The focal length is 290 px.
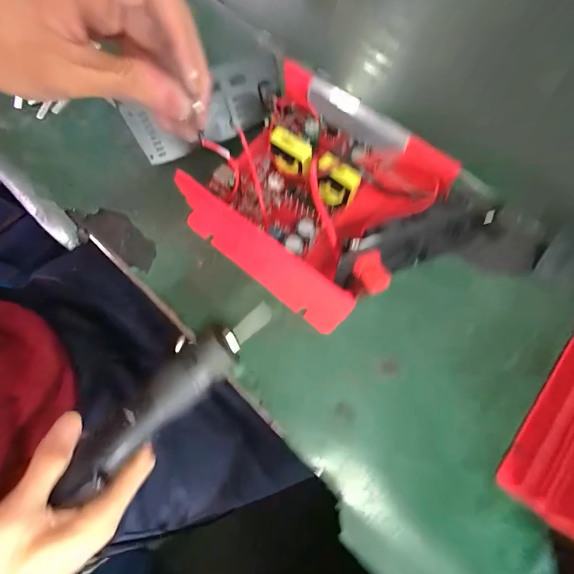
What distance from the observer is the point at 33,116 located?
0.309 m

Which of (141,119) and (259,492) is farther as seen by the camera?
(259,492)

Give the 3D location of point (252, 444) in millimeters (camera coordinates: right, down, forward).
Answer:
(-49, 224, 421)

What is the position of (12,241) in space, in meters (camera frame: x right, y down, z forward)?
(-0.641, -0.107, 0.689)

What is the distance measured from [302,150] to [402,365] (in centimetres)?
19.0

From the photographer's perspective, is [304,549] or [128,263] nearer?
[128,263]

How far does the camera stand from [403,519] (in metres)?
0.213

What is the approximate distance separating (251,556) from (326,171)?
1136mm

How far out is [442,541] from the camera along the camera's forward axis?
206 mm

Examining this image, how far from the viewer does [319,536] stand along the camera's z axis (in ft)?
2.972

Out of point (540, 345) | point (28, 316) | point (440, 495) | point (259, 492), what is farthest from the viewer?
point (259, 492)

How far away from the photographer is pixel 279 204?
25.5cm

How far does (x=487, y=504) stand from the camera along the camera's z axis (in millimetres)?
210

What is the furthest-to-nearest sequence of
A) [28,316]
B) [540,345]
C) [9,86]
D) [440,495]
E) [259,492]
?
1. [259,492]
2. [28,316]
3. [540,345]
4. [440,495]
5. [9,86]

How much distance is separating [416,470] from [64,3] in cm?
33.5

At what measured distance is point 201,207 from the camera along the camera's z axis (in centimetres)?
24.2

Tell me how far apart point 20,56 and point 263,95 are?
182 millimetres

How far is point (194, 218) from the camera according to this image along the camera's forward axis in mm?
263

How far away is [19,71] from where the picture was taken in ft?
0.457

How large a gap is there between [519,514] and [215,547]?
41.29 inches

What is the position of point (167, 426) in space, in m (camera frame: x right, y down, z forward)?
(-0.162, 0.190, 0.401)

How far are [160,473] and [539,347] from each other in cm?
43.4

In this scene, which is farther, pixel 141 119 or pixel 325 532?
pixel 325 532
